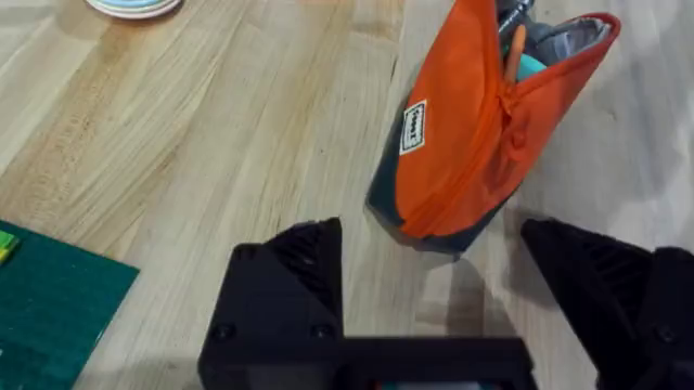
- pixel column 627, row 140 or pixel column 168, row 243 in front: pixel column 168, row 243
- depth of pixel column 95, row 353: 21 cm
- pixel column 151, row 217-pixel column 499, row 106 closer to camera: pixel column 499, row 106
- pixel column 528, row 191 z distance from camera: 31 cm
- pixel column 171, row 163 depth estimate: 27 cm
